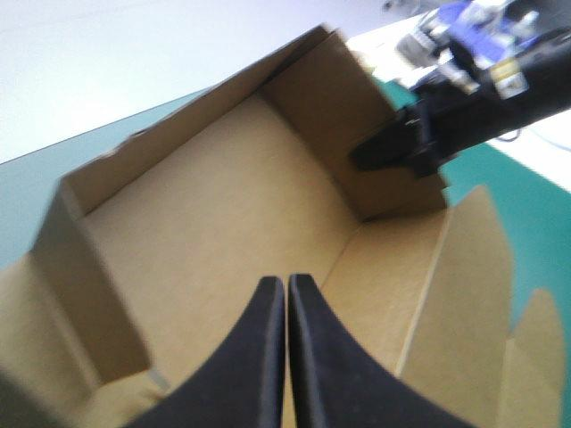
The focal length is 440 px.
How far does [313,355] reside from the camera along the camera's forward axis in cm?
7.9

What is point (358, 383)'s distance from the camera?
0.069 m

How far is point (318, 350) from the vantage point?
3.14 inches

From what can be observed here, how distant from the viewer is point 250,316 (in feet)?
0.302

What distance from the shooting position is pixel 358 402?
0.208 ft

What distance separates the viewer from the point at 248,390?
6.8 cm

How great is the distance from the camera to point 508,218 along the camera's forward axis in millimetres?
748

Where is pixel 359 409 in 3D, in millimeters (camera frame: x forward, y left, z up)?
(61, -11, -30)

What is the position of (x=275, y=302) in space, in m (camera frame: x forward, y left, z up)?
(0.099, 0.002, -0.025)

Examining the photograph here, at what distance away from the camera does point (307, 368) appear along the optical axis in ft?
0.253

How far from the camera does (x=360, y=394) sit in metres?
0.066

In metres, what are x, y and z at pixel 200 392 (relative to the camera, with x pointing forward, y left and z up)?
(0.068, 0.012, -0.031)
